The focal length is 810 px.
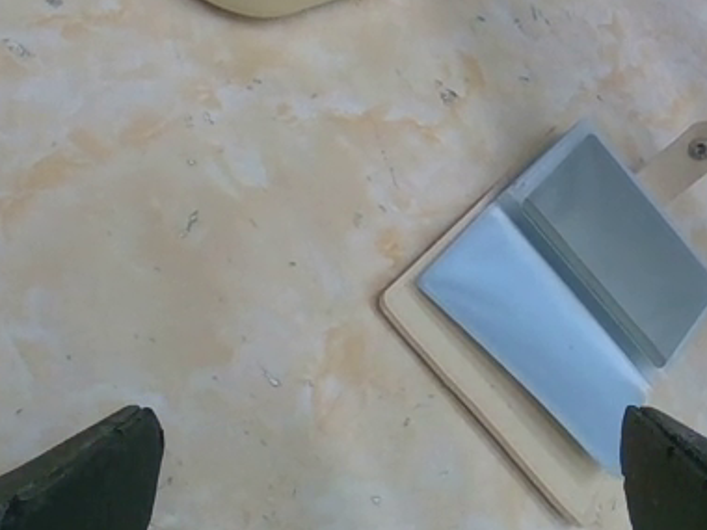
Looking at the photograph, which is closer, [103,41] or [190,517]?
[190,517]

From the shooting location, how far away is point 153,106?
0.253m

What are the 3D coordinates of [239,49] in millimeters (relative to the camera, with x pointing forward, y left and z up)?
(283, 39, 73)

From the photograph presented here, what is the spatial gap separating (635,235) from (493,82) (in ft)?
0.304

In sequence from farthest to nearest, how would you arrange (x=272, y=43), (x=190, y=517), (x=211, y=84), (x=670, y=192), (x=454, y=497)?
(x=670, y=192)
(x=272, y=43)
(x=211, y=84)
(x=454, y=497)
(x=190, y=517)

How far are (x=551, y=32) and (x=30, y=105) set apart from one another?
0.882ft

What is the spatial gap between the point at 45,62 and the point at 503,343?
167mm

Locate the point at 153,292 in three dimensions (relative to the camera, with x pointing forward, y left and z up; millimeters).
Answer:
(224, 55, -8)

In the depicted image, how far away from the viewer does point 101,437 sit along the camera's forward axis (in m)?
0.124

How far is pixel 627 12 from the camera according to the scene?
0.465m

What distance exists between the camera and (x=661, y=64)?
18.15 inches

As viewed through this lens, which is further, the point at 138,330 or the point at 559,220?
the point at 559,220

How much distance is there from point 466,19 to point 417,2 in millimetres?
28

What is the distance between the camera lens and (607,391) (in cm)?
29.2

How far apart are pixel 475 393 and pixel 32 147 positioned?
15.3 cm

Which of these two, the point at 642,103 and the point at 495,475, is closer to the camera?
the point at 495,475

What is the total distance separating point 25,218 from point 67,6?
0.077 metres

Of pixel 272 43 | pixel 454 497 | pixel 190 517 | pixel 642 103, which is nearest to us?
pixel 190 517

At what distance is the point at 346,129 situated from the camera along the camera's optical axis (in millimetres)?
295

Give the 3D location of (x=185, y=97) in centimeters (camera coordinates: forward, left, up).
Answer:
(26.1, 5.3, 5.3)

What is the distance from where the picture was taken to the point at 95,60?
9.79 inches

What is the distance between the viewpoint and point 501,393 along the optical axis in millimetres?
269

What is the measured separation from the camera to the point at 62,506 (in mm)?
105
